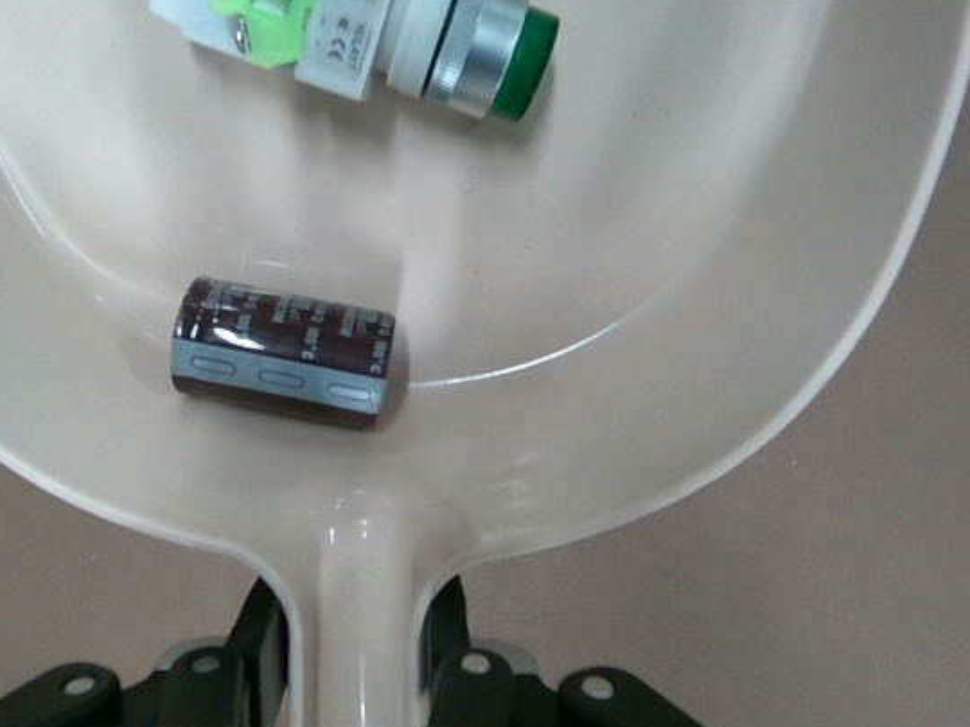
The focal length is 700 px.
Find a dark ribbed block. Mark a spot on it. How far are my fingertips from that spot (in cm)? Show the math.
Where the fingertips would meet: at (357, 636), depth ~ 16.4 cm
Dark ribbed block: at (286, 350), depth ~ 17.9 cm
Ahead = object depth - fingertip depth = 17.9 - 16.4 = 1.5 cm
Right of the fingertips ~ -1.9 cm
Down from the fingertips ~ -6.8 cm
Distance = sqrt(ahead**2 + right**2 + down**2) = sqrt(1.5**2 + (-1.9)**2 + (-6.8)**2) = 7.2 cm
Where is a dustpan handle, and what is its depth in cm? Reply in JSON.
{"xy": [354, 638], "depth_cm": 13.4}
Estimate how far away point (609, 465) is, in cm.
16.3
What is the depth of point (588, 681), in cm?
11.1
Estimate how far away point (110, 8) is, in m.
0.17
